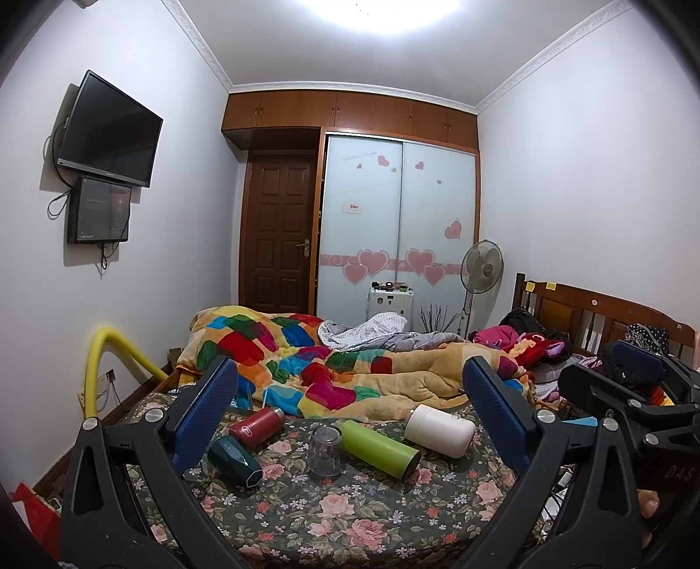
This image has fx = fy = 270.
Range to the plush patchwork blanket @ (307,354)? (Unit: m) Number only. It may not be in the frame, in which case answer "can't see it".

1.05

Depth estimate for the spot at pixel (208,278), please. (Unit: m) Number only.

2.30

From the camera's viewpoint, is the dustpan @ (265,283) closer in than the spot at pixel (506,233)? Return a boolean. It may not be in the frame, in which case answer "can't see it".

can't see it

Guess how far the spot at pixel (467,326) is from the lens. (Unit: m) Number only.

2.21

